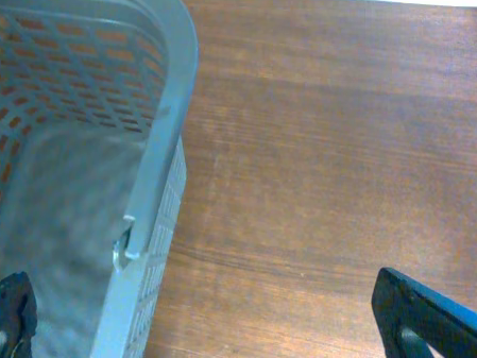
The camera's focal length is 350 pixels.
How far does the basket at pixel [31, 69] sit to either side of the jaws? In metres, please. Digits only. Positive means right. -0.179
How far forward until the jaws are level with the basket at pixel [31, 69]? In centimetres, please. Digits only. 28.7
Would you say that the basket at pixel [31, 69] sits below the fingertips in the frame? no
